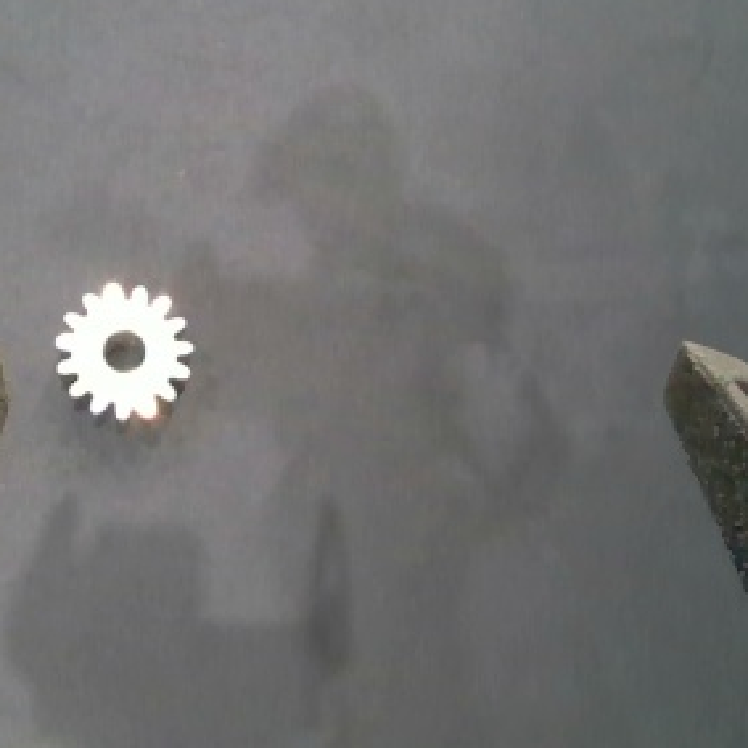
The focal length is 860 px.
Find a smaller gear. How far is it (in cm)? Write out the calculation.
Position in the image: (125, 329)
Endpoints: (79, 398), (171, 306)
Size in the image = √((171 - 79)² + (398 - 306)²) = 130 px
Physical size ≈ 4.7 cm
Depth = focal length · physical size / size in the image = 860 · 4.7 / 130 = 31.1 cm
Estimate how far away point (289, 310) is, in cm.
35.1
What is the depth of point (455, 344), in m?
0.359
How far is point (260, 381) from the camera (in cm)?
34.7
